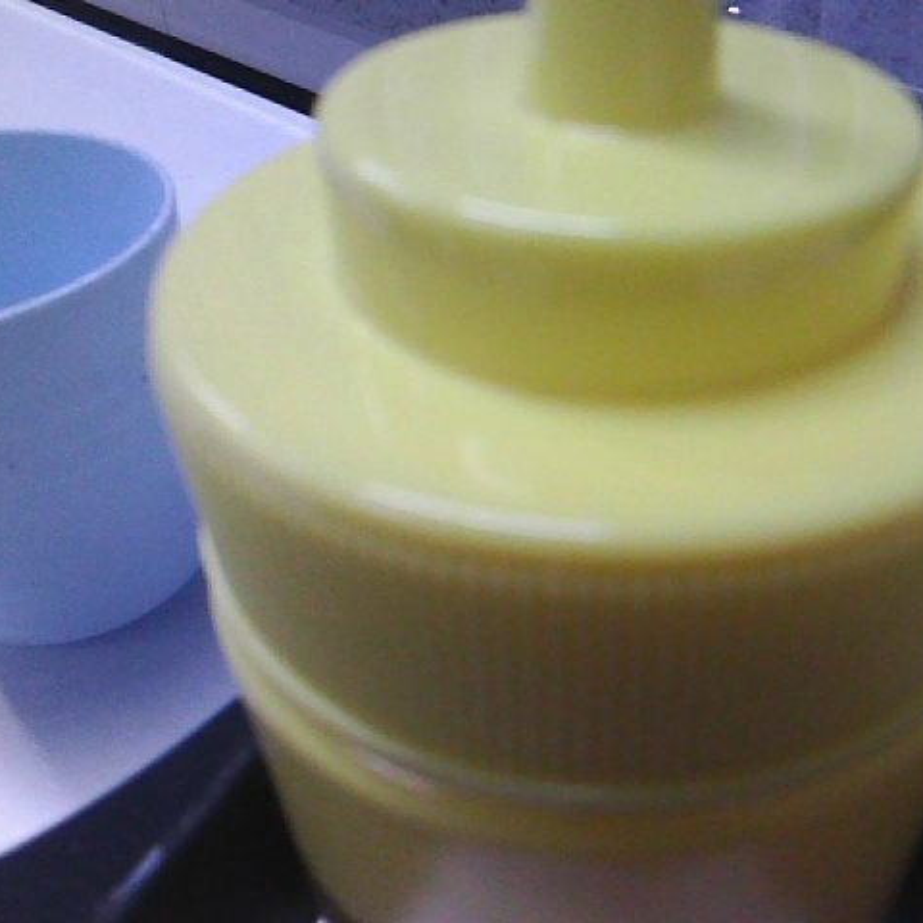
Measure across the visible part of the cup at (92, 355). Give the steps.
Physical span: about 9.8 cm
Edge pixels: (92, 137), (92, 635)
Span in the image = 635 - 137 = 498 px
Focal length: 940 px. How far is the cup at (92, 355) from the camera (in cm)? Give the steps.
Distance from the camera = focal length * physical span / span in the image = 940 * 9.8 / 498 = 18.5 cm
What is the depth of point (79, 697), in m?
0.188
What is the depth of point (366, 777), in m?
0.063
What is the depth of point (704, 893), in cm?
6.3
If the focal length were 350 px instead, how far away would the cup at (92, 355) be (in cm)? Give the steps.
Distance from the camera = focal length * physical span / span in the image = 350 * 9.8 / 498 = 6.9 cm
